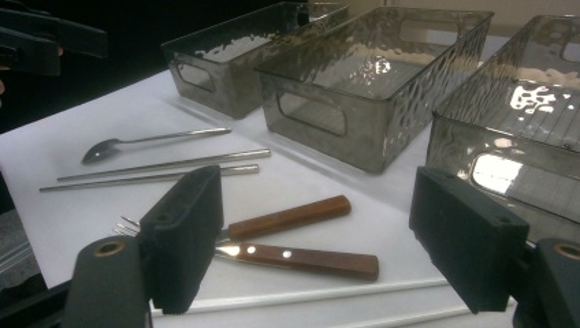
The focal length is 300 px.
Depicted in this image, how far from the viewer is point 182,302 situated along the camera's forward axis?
0.070 m

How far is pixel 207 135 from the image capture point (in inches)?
14.29

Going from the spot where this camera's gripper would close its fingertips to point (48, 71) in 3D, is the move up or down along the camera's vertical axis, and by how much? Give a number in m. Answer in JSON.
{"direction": "up", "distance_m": 0.072}

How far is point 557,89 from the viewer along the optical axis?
344mm

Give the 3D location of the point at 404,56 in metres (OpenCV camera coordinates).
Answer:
(0.177, -0.166, 0.457)

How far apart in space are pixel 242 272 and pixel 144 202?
0.133 metres

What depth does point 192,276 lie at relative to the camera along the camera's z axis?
0.244ft

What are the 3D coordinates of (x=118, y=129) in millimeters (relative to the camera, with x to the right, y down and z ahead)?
(-234, -48, 404)

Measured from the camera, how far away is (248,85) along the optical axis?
372 mm

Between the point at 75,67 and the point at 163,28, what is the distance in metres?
0.213

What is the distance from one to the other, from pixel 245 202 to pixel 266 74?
128 mm

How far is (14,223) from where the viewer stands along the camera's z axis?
3.982ft

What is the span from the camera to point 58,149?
1.243 feet

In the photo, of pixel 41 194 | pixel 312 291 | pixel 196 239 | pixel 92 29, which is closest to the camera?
pixel 196 239

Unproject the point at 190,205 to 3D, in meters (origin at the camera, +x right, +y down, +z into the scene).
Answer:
(-0.024, 0.010, 0.073)

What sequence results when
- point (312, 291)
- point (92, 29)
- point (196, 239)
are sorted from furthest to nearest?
point (92, 29), point (312, 291), point (196, 239)

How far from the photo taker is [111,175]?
1.060 feet

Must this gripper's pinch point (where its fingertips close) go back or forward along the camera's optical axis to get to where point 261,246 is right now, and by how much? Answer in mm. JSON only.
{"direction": "forward", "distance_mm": 102}

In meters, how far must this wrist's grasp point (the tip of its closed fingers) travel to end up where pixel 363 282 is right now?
0.116

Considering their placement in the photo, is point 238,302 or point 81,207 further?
point 81,207

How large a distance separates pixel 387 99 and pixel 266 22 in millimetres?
401

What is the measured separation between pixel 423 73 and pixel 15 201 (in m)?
0.420

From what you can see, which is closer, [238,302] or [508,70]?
[238,302]

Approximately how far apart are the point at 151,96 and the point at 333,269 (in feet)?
1.370

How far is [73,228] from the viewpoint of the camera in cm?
26.7

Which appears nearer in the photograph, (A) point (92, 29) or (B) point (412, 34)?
(A) point (92, 29)

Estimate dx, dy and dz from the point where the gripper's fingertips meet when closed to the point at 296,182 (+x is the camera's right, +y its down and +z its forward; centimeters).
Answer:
(-0.3, 1.1, 16.7)
